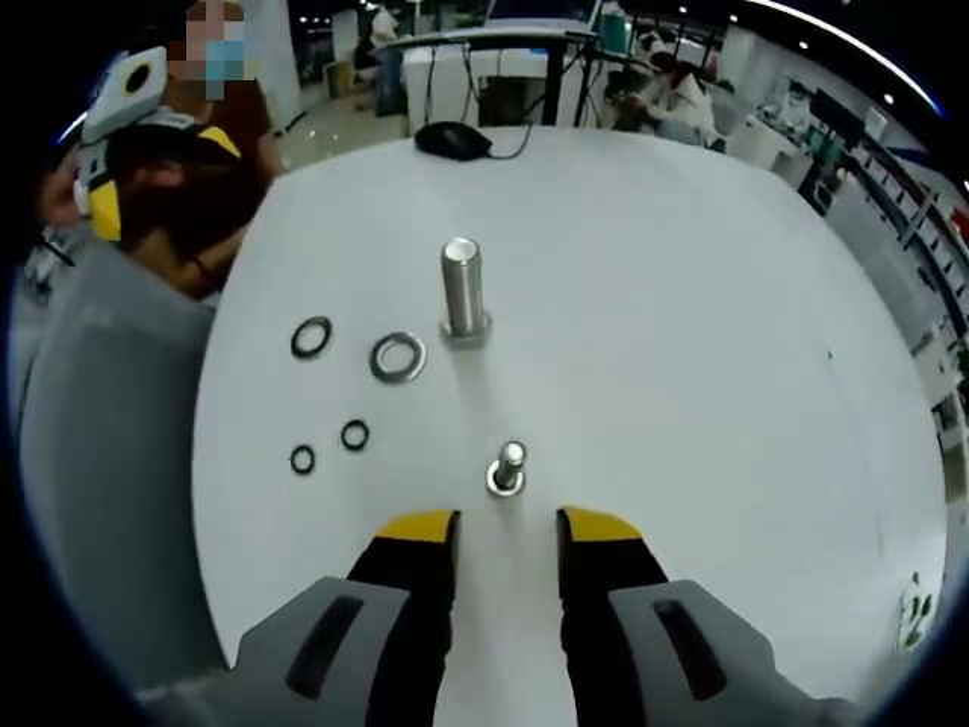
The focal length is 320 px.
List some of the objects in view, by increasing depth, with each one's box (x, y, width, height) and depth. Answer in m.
- large silver bolt: [441, 238, 50, 109], 0.182 m
- silver metal washer: [369, 332, 58, 51], 0.187 m
- black computer mouse: [415, 121, 77, 40], 0.314 m

